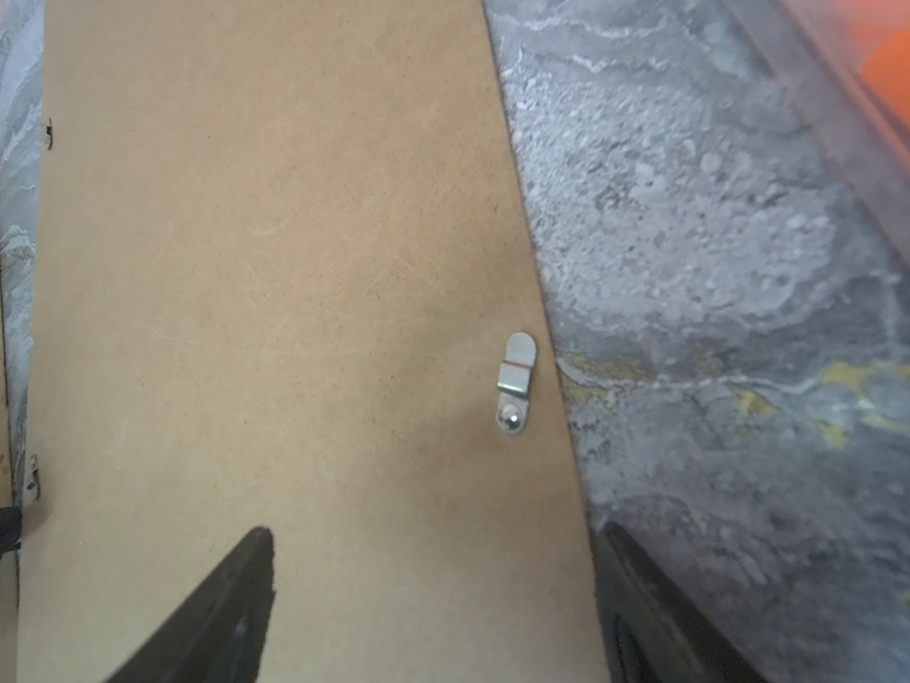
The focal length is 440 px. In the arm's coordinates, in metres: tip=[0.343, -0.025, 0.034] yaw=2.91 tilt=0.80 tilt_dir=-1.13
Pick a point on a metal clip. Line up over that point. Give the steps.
Metal clip: at (519, 351)
Where the gripper would land: (468, 522)
Error right in the image ≈ 0.014 m
Error up in the image ≈ 0.040 m
Image right, in the arm's axes = (cos(yaw), sin(yaw)) = (cos(2.91), sin(2.91)) = (-0.973, 0.230)
Image up, in the arm's axes = (-sin(yaw), cos(yaw)) = (-0.230, -0.973)
Move = error right × image right + error up × image up = 0.014 × (-0.973, 0.230) + 0.040 × (-0.230, -0.973) = (-0.023, -0.036) m
Goal = tip + move = (0.343, -0.025) + (-0.023, -0.036) = (0.320, -0.061) m
Length of the move = √((-0.023)² + (-0.036)²) = 0.043 m
Lined up before the move (within 0.02 m)? 0.043 ≥ 0.02, so no
